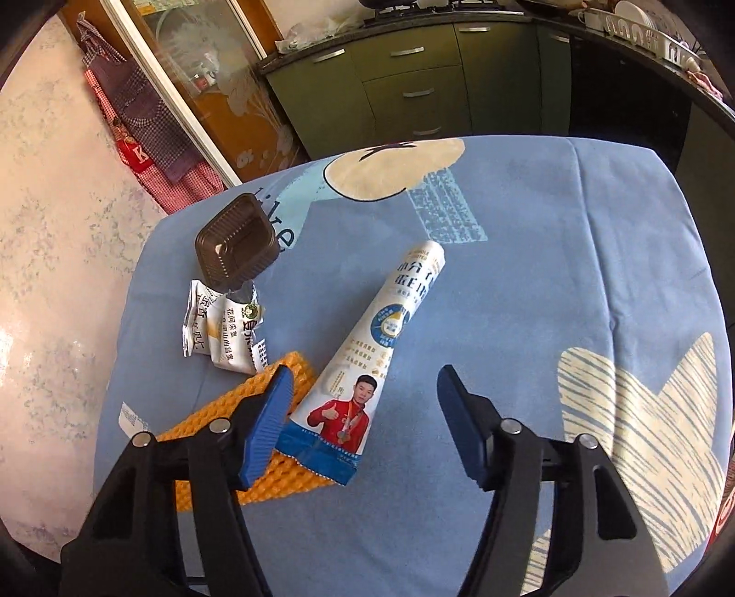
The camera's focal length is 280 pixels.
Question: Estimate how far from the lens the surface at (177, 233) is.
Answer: Roughly 299 millimetres.

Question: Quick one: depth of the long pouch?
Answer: 118 millimetres or so.

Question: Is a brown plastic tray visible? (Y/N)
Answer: Y

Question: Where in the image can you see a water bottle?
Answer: I don't see the water bottle anywhere in the frame.

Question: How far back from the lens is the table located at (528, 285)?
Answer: 144 millimetres, roughly.

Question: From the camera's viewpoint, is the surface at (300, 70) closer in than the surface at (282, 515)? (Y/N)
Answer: N

